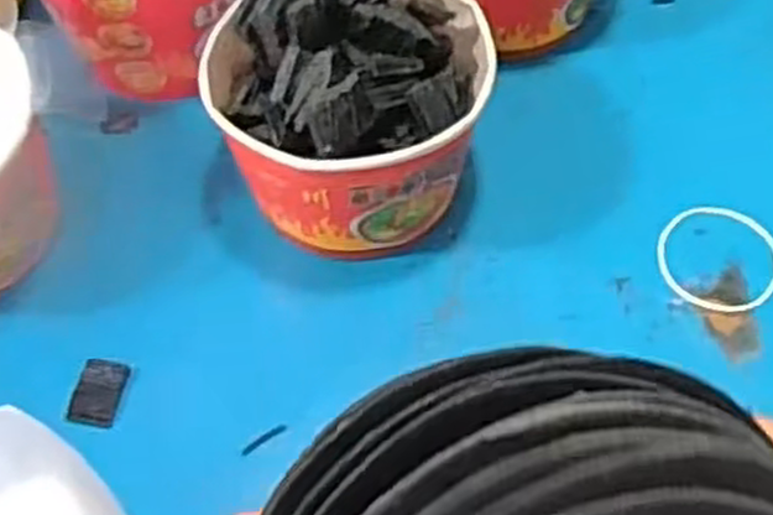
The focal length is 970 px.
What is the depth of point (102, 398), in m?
0.412
